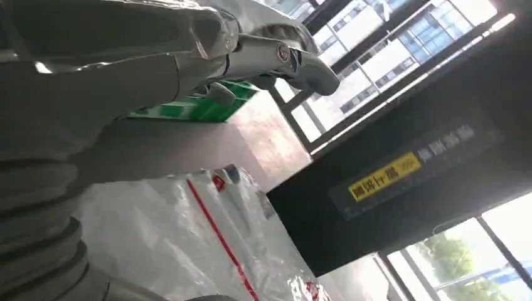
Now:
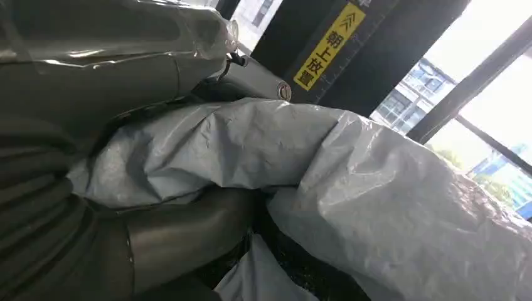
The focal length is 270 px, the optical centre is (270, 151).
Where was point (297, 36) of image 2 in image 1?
[363, 158]
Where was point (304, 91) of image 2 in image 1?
[354, 201]
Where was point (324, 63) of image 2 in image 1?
[377, 187]
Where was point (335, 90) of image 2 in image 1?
[379, 210]
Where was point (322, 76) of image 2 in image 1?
[371, 196]
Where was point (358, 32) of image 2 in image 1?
[412, 175]
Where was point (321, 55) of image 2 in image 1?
[376, 180]
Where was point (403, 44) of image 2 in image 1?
[442, 199]
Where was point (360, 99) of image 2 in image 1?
[396, 225]
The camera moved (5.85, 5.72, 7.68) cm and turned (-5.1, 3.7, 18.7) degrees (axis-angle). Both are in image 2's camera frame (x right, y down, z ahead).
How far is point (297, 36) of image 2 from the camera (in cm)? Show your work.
In image 1: (363, 158)
Lens distortion: small
Corrected for the turn = (363, 158) rotated by (5.1, -3.7, -18.7) degrees = (338, 107)
Shift in y = 107 - 36 = 71 px
Pixels from centre = 107 - 151 = -44 px
Depth = (focal length · move down - pixels from centre · move ahead) / shift = (270 · 5.72 - (-44) · 7.68) / 71 = (1544.4 - (-337.92)) / 71 = 1882.32 / 71 = 26.5 cm
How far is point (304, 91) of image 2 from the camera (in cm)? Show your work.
In image 1: (354, 201)
Lens distortion: small
Corrected for the turn = (354, 201) rotated by (5.1, -3.7, -18.7) degrees = (342, 150)
Shift in y = 150 - 91 = 59 px
Pixels from centre = 150 - 151 = -1 px
Depth = (focal length · move down - pixels from centre · move ahead) / shift = (270 · 5.72 - (-1) · 7.68) / 59 = (1544.4 - (-7.68)) / 59 = 1552.08 / 59 = 26.3 cm
